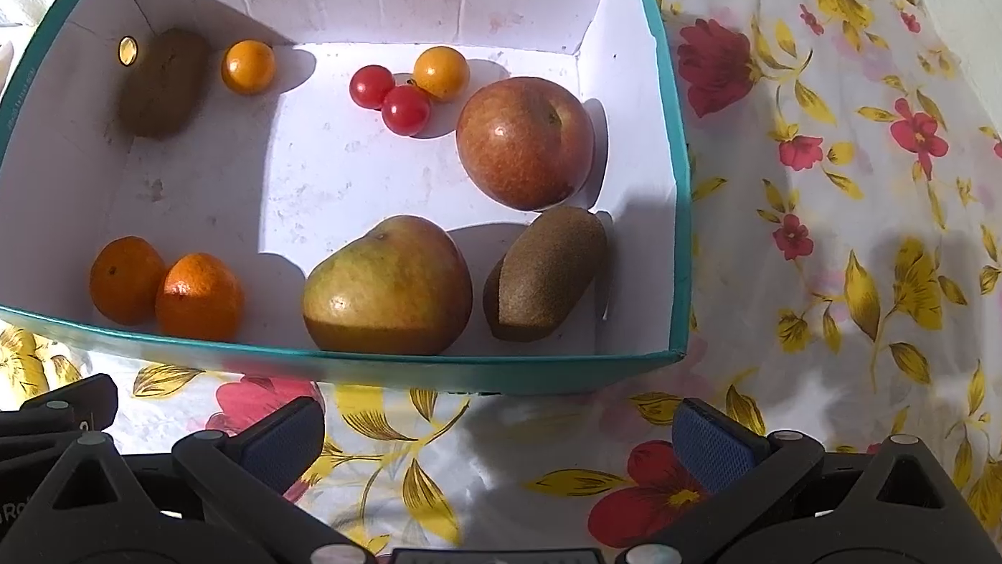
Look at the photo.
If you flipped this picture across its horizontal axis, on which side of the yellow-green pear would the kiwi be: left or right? Right.
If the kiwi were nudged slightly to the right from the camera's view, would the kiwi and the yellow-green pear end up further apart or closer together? Further apart.
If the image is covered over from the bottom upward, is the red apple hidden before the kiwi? No.
